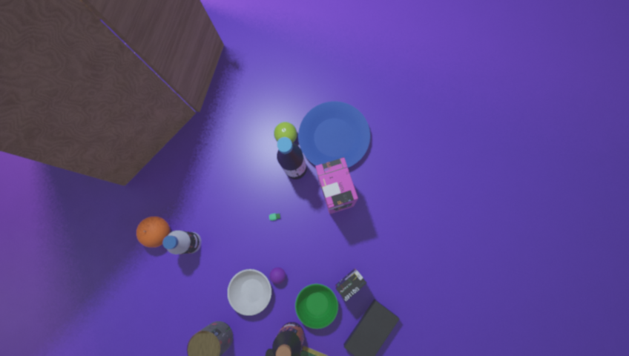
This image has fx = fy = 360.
> Find the distance between the spot at (180, 4) and the camera.
A) 17.5 cm
B) 76.4 cm
C) 36.6 cm
D) 8.4 cm
B
> What depth would a depth sensor at the camera report for the can seen at (211, 340)?
A) 77.4 cm
B) 50.7 cm
A
> For this image, is the spot at (157, 211) less than 170 cm away from the camera?
A) No
B) Yes
B
> Let me know the depth of the bowl seen at (249, 292).
A) 89.2 cm
B) 51.6 cm
A
> Find which of the spot at (254, 280) and the spot at (94, 63) lies farther from the camera.
A) the spot at (254, 280)
B) the spot at (94, 63)
A
